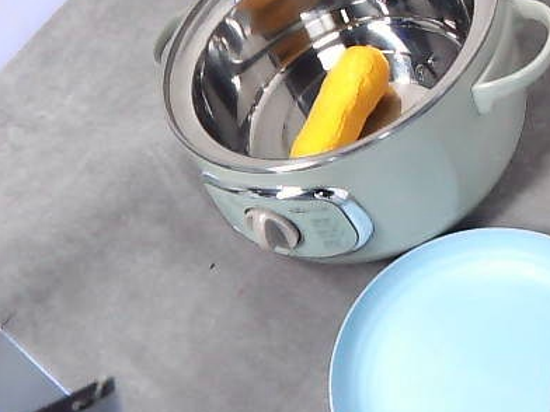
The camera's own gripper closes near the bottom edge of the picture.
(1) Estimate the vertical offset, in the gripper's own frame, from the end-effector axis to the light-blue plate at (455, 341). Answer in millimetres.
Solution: The gripper should go 124 millimetres down.
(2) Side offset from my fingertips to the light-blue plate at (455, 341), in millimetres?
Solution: That's 76 millimetres to the right.
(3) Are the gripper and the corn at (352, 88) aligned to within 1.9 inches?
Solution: yes
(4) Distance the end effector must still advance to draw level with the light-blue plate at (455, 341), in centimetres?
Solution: Estimated 26.4 centimetres.
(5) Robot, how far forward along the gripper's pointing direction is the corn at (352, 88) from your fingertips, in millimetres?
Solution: 353 millimetres.
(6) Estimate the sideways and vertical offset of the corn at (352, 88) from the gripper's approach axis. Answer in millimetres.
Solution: Move the gripper 7 millimetres to the right and 31 millimetres up.
